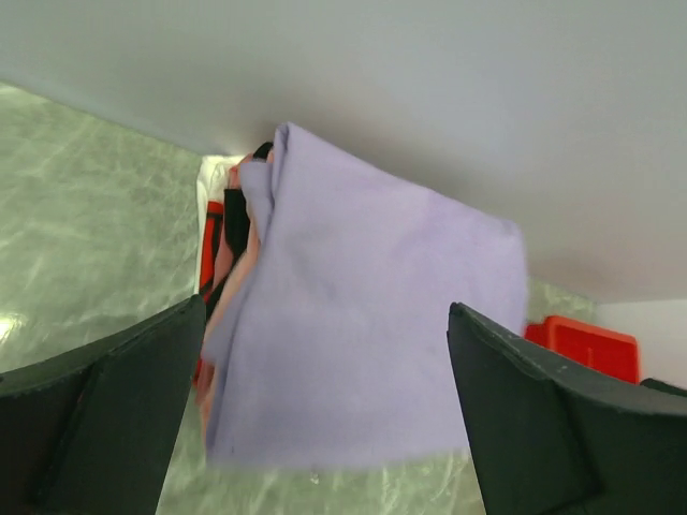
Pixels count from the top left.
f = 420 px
Query: what's the forward distance to the purple cloth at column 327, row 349 from the fingertips along the gripper's pointing direction
a. 4 cm
b. 2 cm
c. 1 cm
d. 6 cm
Result: d
